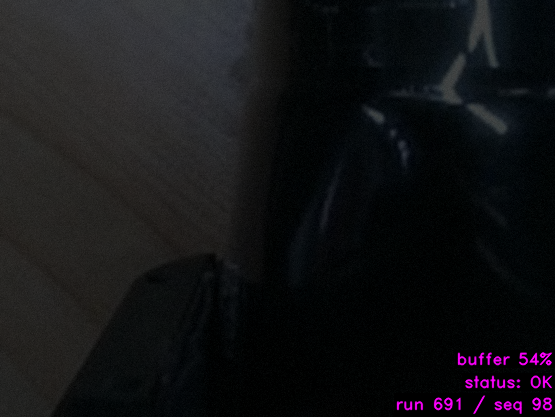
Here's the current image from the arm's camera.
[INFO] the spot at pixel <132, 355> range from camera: 8 centimeters.
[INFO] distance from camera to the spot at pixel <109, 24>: 11 centimeters.
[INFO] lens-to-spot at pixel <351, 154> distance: 7 centimeters.
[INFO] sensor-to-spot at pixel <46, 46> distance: 11 centimeters.
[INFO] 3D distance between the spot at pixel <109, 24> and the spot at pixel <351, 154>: 5 centimeters.
